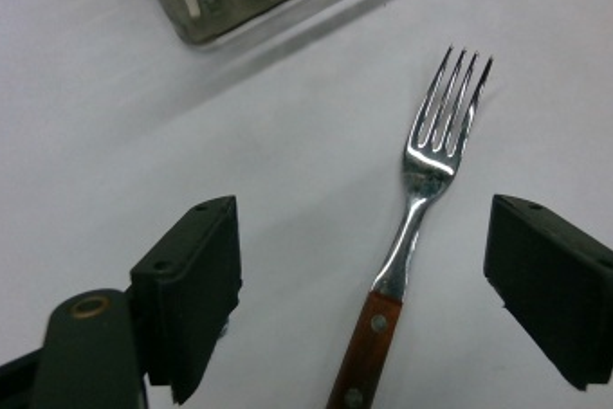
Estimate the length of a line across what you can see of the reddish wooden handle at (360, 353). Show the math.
True span ~ 1.3 cm
Edge pixels: (349, 349), (382, 361)
Apparent span = sqrt((382 - 349)**2 + (361 - 349)**2) = 35 px
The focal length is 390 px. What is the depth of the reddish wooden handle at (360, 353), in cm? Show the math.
Depth = focal length * true span / apparent span = 390 * 1.3 / 35 = 14.5 cm
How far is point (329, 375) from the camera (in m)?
0.146
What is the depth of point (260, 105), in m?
0.174
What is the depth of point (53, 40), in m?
0.184
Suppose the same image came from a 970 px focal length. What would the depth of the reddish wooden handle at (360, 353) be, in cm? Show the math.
Depth = focal length * true span / apparent span = 970 * 1.3 / 35 = 36.0 cm
